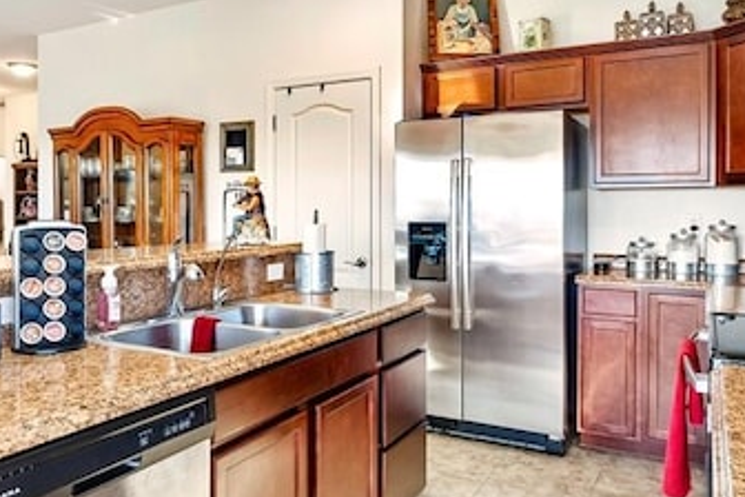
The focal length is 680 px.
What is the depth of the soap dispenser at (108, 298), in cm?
212.9
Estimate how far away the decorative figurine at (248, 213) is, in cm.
307.2
